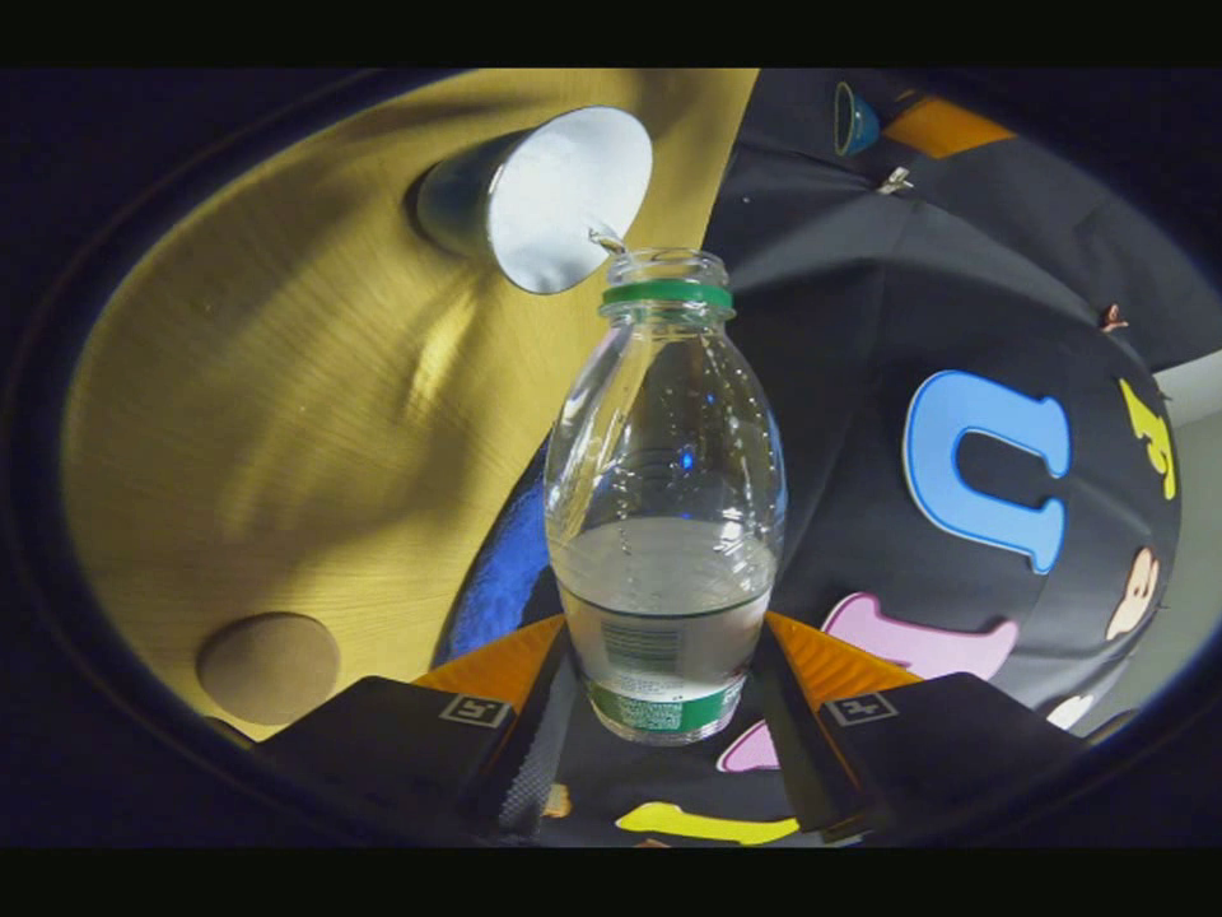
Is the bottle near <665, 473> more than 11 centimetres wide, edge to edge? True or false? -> false
